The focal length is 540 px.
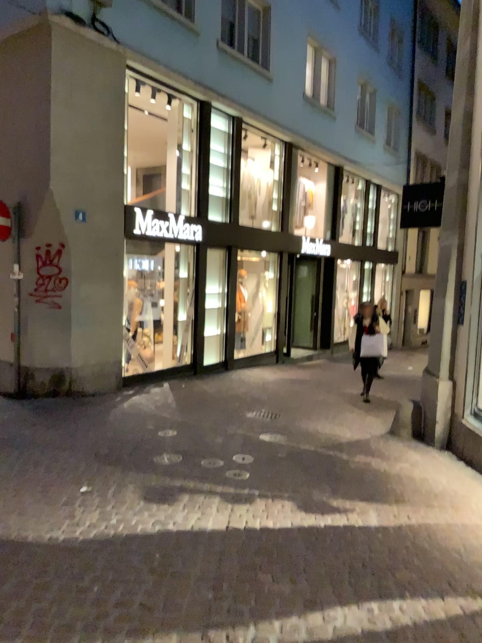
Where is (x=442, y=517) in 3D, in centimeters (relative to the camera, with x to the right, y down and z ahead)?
(138, 139, 366)

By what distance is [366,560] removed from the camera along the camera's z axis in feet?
9.93

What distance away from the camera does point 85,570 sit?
9.16 feet

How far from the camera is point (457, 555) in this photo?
10.2 feet

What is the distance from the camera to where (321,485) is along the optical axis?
425cm

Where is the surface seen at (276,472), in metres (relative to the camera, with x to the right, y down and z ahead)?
(0.31, 1.34, 4.53)

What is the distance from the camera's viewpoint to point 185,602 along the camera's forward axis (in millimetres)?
2525

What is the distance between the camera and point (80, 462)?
4555 millimetres

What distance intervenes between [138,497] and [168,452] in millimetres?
1117

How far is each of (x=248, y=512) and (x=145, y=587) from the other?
1144mm

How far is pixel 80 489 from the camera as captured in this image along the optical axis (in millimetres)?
3941

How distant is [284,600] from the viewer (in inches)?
102

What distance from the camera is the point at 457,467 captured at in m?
4.86

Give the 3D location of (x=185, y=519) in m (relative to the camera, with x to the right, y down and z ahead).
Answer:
(-0.35, 1.34, 3.50)
